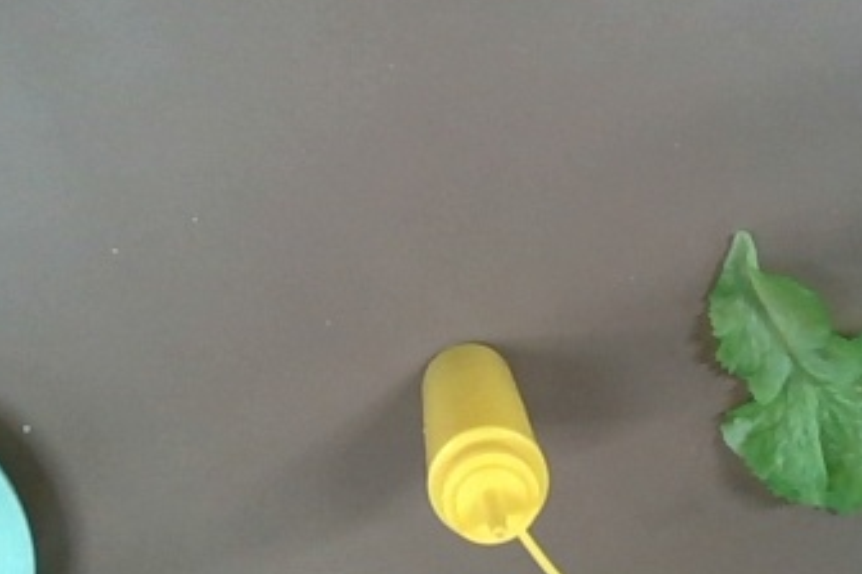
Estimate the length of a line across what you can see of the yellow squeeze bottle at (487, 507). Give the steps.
Real size ~ 4.3 cm
Opposite edges: (446, 525), (548, 482)
Apparent size = sqrt((548 - 446)**2 + (525 - 482)**2) = 111 px
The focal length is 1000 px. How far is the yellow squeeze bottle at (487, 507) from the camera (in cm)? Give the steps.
Distance from the camera = focal length * real size / apparent size = 1000 * 4.3 / 111 = 38.7 cm
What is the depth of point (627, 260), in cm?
51.7
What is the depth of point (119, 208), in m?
0.491
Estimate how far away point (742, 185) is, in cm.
51.3
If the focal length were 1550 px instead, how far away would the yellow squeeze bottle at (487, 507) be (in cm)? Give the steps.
Distance from the camera = focal length * real size / apparent size = 1550 * 4.3 / 111 = 60.0 cm
